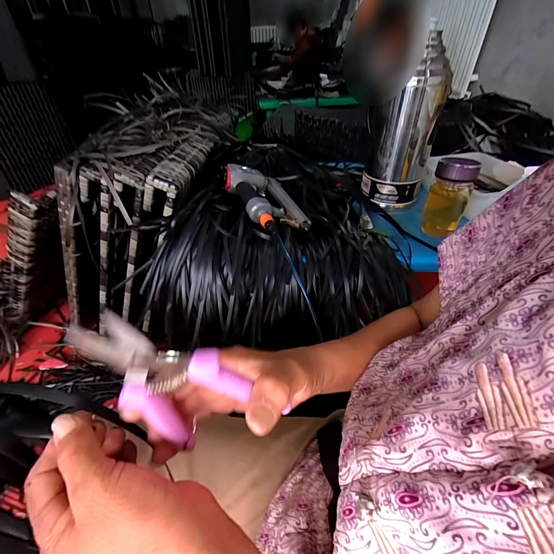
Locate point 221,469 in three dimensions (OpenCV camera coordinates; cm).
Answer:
(-6.5, 22.6, 34.5)

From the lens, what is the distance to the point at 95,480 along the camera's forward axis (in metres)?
0.169

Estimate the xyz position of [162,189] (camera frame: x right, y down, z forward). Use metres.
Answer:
(-0.235, -0.180, 0.604)

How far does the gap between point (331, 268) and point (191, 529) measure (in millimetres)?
502

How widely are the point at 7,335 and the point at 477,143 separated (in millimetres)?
1758

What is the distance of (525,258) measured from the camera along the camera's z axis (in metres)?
0.202

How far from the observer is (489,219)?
244mm

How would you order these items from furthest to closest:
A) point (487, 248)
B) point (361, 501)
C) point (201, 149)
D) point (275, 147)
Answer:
point (275, 147) > point (201, 149) > point (487, 248) > point (361, 501)

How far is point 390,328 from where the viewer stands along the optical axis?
0.347m

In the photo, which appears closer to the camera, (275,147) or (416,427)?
(416,427)

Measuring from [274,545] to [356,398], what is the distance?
0.158m

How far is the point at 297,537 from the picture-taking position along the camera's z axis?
24.6 cm

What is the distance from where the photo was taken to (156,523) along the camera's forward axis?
0.161m

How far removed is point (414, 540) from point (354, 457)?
0.046 meters

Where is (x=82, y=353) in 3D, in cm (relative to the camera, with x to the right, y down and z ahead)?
(-70.0, 27.6, 105.8)

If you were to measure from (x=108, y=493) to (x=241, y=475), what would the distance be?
0.222 metres

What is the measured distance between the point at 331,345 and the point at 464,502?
0.575 ft

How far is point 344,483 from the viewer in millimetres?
181

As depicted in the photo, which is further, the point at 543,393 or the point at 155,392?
the point at 155,392

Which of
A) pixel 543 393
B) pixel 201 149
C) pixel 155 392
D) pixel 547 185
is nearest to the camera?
pixel 543 393

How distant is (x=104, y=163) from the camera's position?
0.649m

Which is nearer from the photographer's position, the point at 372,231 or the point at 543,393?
the point at 543,393

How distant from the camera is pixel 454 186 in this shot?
0.592 m
